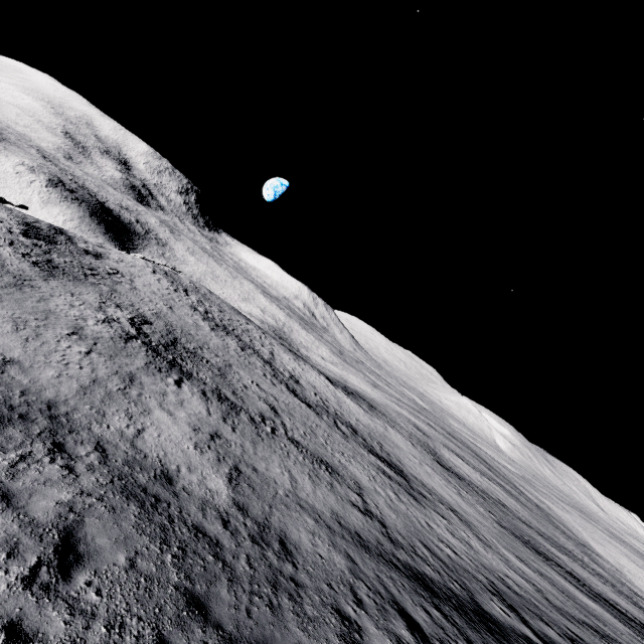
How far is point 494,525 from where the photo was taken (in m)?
30.6

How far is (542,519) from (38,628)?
262ft

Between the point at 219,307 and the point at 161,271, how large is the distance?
30.0ft

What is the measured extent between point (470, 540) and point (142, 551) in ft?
73.4

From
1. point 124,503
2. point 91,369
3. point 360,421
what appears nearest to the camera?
point 124,503

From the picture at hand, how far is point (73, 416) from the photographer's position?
9766mm

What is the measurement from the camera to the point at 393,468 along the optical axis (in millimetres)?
27703

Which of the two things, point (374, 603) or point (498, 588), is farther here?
point (498, 588)

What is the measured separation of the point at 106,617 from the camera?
193 inches

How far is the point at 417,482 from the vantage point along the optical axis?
28000 millimetres

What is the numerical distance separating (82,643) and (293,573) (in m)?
5.31

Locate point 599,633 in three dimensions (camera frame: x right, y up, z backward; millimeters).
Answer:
(16008, -17984, -18594)

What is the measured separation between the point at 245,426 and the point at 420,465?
26779 millimetres

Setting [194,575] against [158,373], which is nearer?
[194,575]

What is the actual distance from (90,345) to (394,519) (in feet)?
55.4

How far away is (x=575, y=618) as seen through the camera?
18.8 m

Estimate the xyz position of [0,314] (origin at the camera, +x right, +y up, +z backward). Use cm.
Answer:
(-1236, 29, -1238)

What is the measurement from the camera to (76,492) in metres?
7.02

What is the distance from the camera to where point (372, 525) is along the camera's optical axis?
571 inches

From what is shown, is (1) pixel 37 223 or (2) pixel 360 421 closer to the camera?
(1) pixel 37 223

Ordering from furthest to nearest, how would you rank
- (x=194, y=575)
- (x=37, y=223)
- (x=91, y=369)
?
1. (x=37, y=223)
2. (x=91, y=369)
3. (x=194, y=575)

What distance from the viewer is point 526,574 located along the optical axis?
21.7m

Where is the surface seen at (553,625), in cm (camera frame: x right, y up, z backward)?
(1116, -1460, -1550)
